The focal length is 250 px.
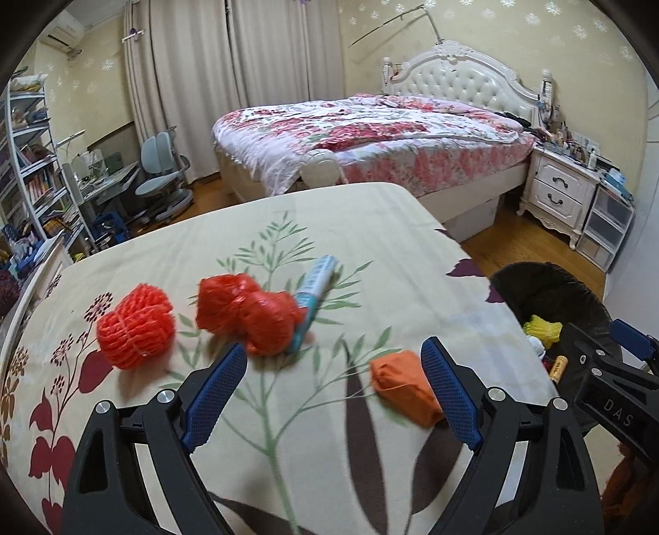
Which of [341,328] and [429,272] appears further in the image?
[429,272]

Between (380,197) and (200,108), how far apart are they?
2666 millimetres

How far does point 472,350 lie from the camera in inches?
6.19

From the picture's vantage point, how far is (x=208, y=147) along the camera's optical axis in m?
2.235

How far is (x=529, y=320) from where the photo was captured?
0.337m

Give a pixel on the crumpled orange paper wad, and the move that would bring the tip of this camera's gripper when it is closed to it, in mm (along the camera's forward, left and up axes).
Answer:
(405, 388), offset (-5, -41, -27)

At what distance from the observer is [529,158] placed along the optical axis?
1.160m

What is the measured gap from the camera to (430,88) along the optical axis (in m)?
1.808

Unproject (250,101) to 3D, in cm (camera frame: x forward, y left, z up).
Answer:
(215.6, 86.9, 189.9)

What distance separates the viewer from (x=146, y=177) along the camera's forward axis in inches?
75.22

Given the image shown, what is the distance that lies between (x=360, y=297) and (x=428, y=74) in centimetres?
266.9

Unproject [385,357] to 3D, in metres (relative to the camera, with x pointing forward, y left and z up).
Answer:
(0.148, -0.034, -0.049)

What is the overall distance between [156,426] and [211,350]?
12.7 centimetres

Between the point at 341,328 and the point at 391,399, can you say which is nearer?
the point at 391,399

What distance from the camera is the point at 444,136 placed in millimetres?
759

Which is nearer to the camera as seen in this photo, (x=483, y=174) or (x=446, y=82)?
(x=483, y=174)

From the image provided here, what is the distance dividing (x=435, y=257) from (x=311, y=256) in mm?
122

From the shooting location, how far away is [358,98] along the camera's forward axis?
6.140ft
